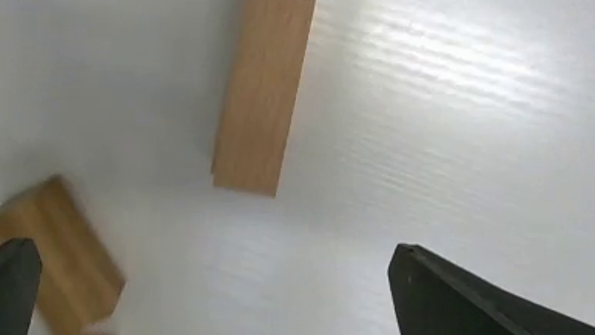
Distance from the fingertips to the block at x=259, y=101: 0.079 metres.
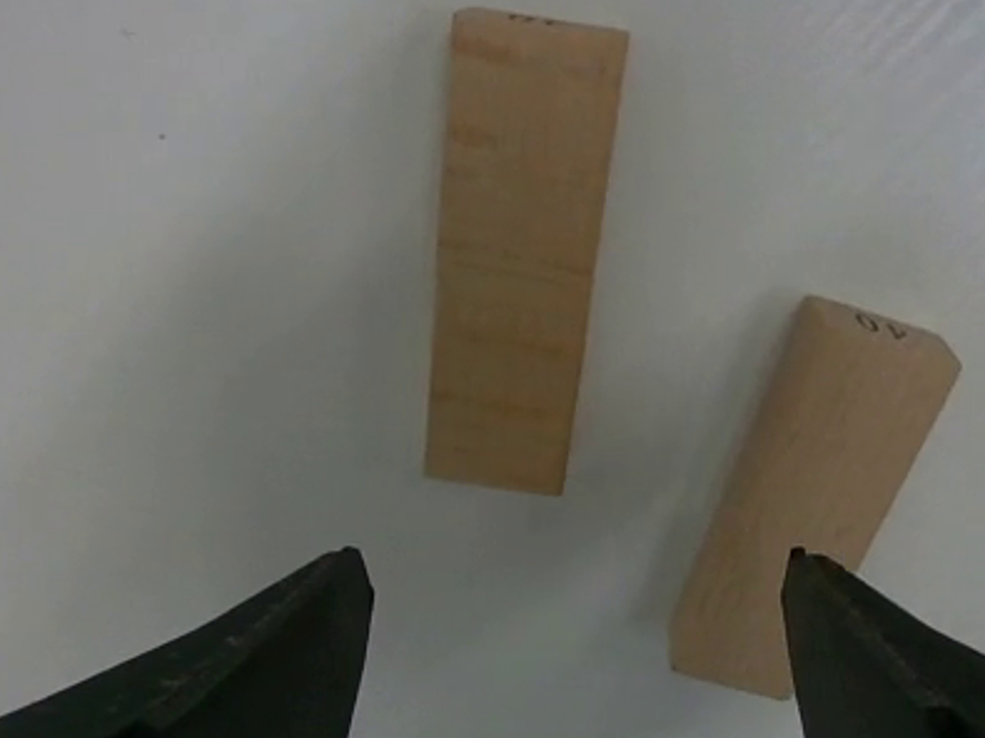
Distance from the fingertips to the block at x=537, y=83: 0.072 metres.
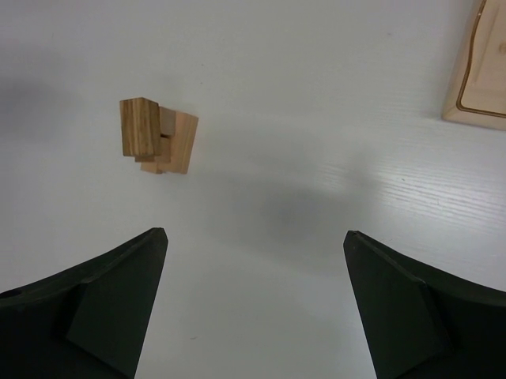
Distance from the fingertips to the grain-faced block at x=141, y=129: 0.229 metres.
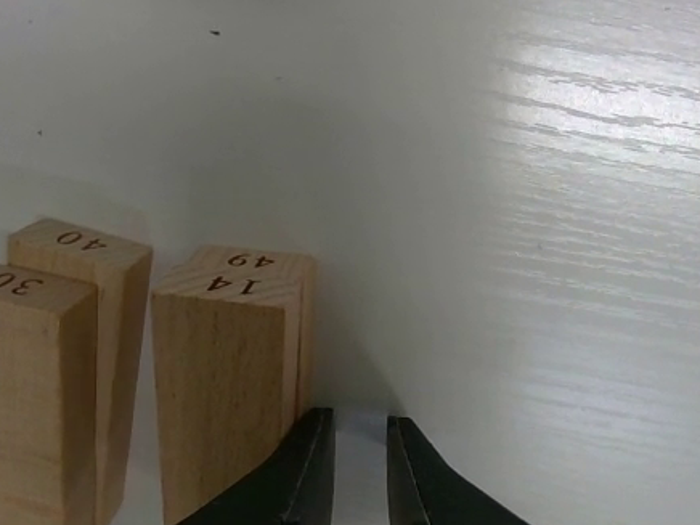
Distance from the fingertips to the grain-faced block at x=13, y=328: 0.074 metres.
